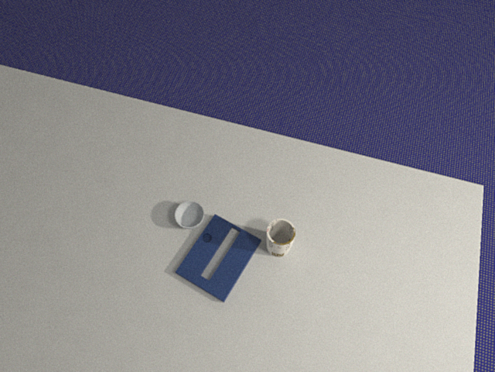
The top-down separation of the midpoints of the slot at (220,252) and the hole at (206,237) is 4.2 centimetres.
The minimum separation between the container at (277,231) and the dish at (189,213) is 13.5 centimetres.
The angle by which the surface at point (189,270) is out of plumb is 90 deg.
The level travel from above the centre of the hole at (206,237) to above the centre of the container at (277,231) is 14.6 centimetres.
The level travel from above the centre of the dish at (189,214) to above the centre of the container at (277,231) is 19.1 centimetres.
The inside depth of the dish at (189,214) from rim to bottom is 2.4 centimetres.
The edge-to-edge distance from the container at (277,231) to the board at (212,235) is 1.2 centimetres.
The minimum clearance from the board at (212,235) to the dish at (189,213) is 1.2 centimetres.
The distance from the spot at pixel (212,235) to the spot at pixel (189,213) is 7.6 centimetres.
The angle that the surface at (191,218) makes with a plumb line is 90 deg.
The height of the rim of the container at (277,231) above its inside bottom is 7.2 centimetres.
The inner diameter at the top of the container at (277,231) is 4.7 centimetres.
